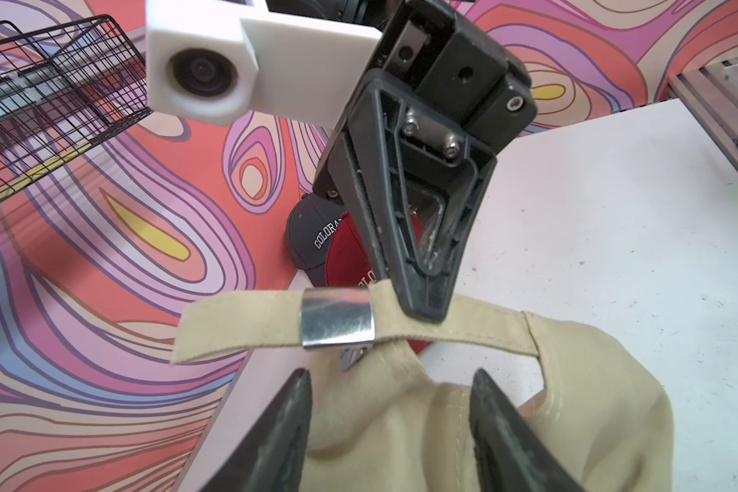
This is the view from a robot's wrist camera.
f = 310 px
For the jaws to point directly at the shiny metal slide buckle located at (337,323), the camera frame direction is up.
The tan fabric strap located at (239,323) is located 4.7 cm from the end effector's fingertips.
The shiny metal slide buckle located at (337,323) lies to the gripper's left.
